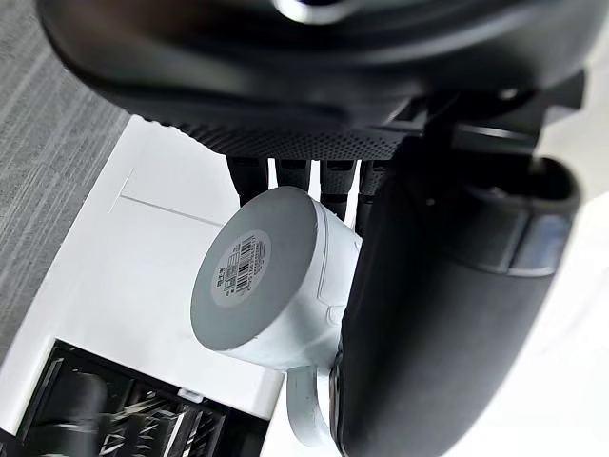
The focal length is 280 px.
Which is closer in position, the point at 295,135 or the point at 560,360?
the point at 295,135

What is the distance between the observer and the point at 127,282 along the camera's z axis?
769 millimetres

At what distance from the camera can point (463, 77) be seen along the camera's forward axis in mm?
42

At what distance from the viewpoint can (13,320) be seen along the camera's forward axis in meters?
0.725

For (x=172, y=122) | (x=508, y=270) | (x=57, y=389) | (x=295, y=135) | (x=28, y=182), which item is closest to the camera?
(x=508, y=270)

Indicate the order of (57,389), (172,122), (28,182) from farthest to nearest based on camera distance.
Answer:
(28,182) > (57,389) > (172,122)

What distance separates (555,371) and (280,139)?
3.236 feet

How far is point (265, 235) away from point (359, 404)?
68mm

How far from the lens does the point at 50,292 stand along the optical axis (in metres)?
0.778

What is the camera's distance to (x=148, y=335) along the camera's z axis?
2.380ft

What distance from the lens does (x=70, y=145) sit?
2.468 feet

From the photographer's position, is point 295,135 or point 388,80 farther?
point 295,135

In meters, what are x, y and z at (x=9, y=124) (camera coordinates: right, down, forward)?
(-0.683, -0.261, 0.608)

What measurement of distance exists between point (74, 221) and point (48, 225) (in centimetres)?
7.2

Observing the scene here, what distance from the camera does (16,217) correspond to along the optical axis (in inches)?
26.61

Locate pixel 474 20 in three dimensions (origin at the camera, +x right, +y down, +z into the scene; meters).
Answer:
(0.019, -0.028, 0.035)

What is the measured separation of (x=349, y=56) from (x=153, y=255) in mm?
877

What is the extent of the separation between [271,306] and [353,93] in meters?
0.065

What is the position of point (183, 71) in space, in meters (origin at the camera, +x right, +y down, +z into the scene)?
(-0.021, -0.026, 0.043)

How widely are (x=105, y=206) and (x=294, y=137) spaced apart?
98.3 cm

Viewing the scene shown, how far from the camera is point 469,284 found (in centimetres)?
3.8

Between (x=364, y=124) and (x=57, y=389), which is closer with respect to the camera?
(x=364, y=124)

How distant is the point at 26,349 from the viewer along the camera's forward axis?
0.739 meters
